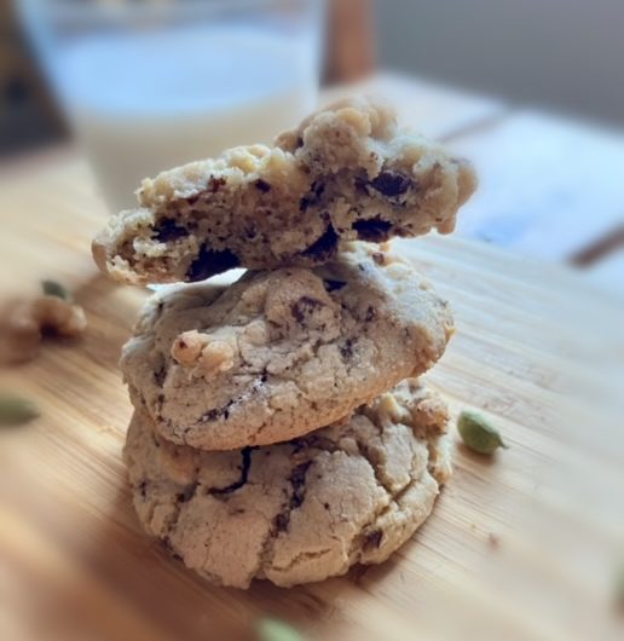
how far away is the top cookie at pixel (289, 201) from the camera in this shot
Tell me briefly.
The top cookie at pixel (289, 201) sits about 27.8 centimeters away.
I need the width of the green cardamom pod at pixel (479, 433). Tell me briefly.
About 0.7 centimeters.
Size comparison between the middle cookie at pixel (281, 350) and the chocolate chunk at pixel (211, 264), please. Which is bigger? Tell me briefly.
my pick is the middle cookie
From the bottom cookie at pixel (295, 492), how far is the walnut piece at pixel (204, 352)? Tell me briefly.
~3.7 centimeters
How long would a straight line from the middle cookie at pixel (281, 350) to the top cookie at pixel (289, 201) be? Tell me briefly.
It's about 3.0 centimeters.
